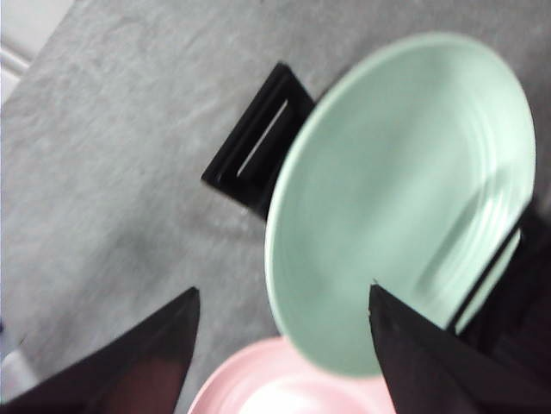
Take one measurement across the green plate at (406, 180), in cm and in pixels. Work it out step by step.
Physical size ≈ 18.5 cm
Edges: (294, 344), (491, 50)
Apparent size = √((491 - 294)² + (344 - 50)²) = 354 px
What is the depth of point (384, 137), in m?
0.217
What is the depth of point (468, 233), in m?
0.278
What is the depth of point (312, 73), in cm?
39.8
